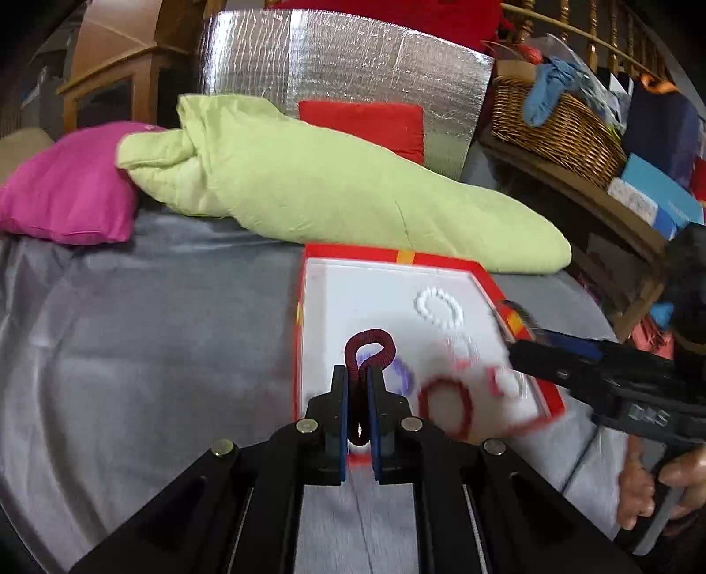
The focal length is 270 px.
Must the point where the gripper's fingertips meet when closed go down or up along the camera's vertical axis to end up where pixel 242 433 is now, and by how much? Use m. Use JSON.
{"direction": "down", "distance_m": 0.070}

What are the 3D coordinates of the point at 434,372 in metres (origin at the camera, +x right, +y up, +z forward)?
(0.081, -0.069, 0.254)

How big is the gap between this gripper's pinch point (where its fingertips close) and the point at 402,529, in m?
0.137

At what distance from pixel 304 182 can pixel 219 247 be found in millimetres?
173

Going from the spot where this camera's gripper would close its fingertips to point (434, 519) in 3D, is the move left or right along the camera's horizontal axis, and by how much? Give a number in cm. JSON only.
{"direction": "right", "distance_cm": 1.8}

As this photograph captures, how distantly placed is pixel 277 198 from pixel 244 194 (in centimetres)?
4.5

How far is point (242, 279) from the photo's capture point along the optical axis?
0.325 metres

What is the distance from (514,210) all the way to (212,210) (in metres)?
0.535

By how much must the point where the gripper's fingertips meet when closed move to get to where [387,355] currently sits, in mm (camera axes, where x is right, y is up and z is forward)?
(18, 7, 7)

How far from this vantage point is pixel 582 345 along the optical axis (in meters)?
0.143

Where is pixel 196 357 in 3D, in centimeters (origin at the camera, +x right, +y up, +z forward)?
(-15.2, -5.3, 22.8)

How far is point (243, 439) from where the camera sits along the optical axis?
18.3 centimetres

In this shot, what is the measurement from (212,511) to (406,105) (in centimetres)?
101.8

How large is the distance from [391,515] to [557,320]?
1.355 ft

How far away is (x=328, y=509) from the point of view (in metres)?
0.153

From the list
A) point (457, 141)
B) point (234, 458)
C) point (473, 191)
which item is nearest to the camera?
point (234, 458)

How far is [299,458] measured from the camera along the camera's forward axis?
6.7cm

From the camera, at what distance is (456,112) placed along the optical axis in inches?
29.23

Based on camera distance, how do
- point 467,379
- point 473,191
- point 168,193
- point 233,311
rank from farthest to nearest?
point 473,191 > point 168,193 > point 233,311 > point 467,379

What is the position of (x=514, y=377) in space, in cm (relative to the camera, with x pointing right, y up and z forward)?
(18.2, -8.4, 25.8)

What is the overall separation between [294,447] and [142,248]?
1.501 feet

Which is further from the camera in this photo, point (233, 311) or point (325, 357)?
point (233, 311)

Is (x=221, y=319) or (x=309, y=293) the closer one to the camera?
(x=221, y=319)

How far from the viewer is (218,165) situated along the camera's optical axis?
0.950ft

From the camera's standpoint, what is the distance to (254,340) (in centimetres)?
25.9

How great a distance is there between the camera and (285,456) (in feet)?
0.215

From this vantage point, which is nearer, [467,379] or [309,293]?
[467,379]
